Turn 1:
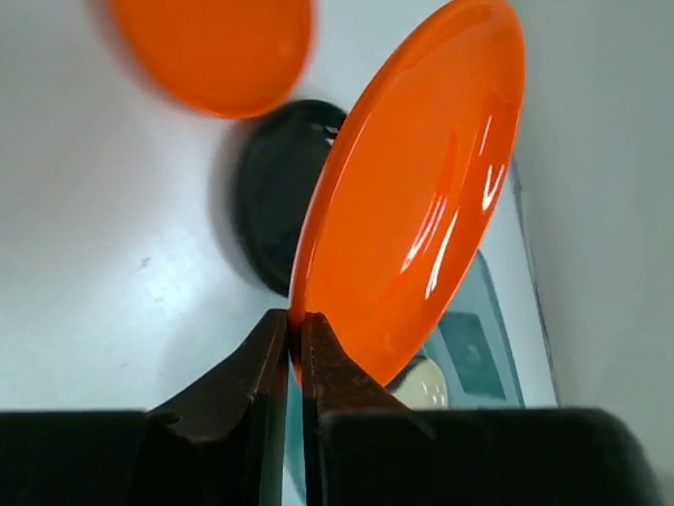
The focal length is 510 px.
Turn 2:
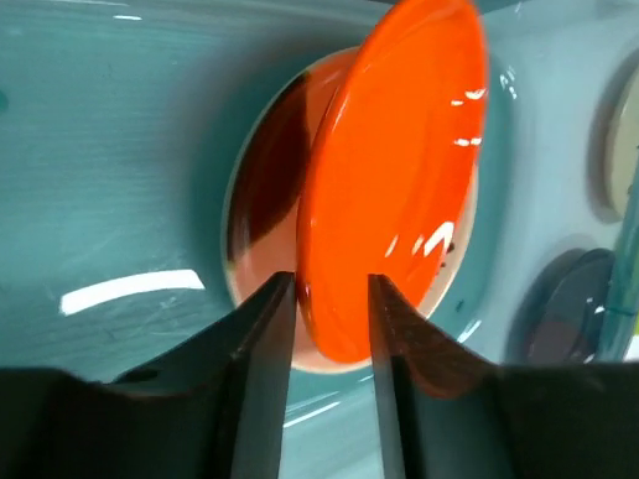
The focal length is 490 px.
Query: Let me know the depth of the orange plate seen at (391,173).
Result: In this image, the depth of the orange plate seen at (391,173) is roughly 191 mm.
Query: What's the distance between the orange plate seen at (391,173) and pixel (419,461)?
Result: The orange plate seen at (391,173) and pixel (419,461) sit about 142 mm from each other.
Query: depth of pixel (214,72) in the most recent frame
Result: The camera sees pixel (214,72) in the most recent frame at a depth of 182 mm.
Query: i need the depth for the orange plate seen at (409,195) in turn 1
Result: Relative to the camera, the orange plate seen at (409,195) in turn 1 sits at a depth of 197 mm.
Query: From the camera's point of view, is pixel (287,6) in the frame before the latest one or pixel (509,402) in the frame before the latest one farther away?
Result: Of pixel (509,402) in the frame before the latest one and pixel (287,6) in the frame before the latest one, the more remote from the camera is pixel (509,402) in the frame before the latest one.
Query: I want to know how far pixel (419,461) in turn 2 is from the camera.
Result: Seen from the camera, pixel (419,461) in turn 2 lies at a depth of 61 mm.
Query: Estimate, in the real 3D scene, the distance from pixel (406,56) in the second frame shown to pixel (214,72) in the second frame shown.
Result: The actual distance between pixel (406,56) in the second frame shown and pixel (214,72) in the second frame shown is close to 71 mm.
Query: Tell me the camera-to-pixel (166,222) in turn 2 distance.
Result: Relative to the camera, pixel (166,222) in turn 2 sits at a depth of 189 mm.
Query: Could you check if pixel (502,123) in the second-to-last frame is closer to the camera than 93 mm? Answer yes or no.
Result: No
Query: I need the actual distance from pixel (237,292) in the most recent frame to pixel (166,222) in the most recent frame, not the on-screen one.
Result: The distance of pixel (237,292) in the most recent frame from pixel (166,222) in the most recent frame is about 38 mm.
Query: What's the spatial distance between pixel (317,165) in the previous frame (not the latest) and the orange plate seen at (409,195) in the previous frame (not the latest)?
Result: Pixel (317,165) in the previous frame (not the latest) and the orange plate seen at (409,195) in the previous frame (not the latest) are 203 mm apart.
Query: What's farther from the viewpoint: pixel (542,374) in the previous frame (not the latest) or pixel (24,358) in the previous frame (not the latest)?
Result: In terms of distance to the camera, between pixel (542,374) in the previous frame (not the latest) and pixel (24,358) in the previous frame (not the latest) the larger belongs to pixel (542,374) in the previous frame (not the latest).
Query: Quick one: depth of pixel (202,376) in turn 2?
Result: Pixel (202,376) in turn 2 sits 74 mm from the camera.
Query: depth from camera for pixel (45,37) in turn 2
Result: Seen from the camera, pixel (45,37) in turn 2 lies at a depth of 150 mm.
